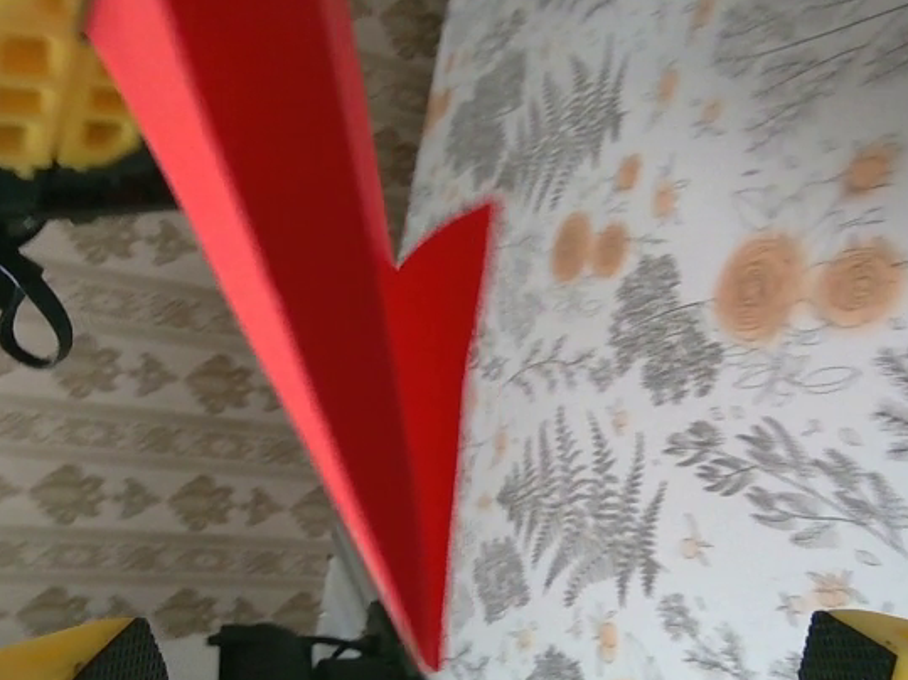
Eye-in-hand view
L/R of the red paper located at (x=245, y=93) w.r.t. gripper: left
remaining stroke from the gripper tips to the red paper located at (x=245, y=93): 5.3 centimeters
